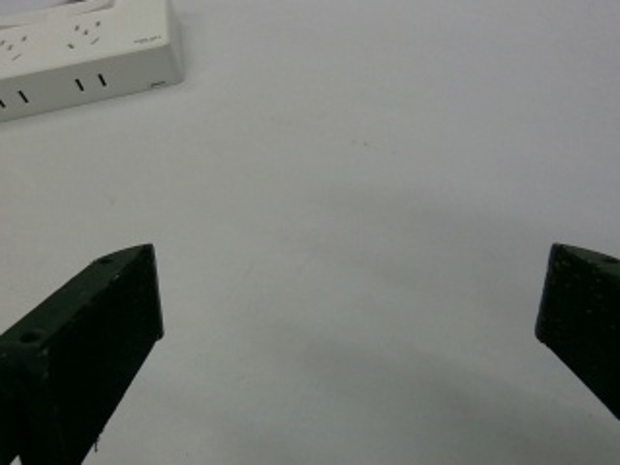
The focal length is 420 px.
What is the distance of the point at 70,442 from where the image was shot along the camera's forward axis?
0.062 metres

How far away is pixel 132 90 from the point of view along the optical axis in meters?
0.243

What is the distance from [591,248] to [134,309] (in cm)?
15.2

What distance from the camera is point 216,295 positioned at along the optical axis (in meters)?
0.152

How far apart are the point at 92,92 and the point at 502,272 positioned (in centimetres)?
23.2

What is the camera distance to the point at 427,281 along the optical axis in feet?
0.486

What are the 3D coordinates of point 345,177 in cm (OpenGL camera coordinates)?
(1.6, 2.4, -18.5)

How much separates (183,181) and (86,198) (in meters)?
0.045

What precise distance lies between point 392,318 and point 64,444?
10.2 centimetres

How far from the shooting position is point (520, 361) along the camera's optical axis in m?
0.128

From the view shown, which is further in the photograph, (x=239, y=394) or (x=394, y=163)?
(x=394, y=163)

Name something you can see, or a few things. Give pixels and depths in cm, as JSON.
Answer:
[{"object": "power strip", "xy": [24, 62], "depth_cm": 22.9}]

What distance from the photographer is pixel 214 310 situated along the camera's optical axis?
0.149 meters

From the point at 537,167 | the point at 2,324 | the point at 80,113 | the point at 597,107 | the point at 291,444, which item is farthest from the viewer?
the point at 80,113

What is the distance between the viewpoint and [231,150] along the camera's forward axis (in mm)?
203

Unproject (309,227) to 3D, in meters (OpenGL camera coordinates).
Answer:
(0.000, 0.002, -0.168)

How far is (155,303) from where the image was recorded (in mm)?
91

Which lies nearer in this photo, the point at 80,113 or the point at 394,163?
the point at 394,163
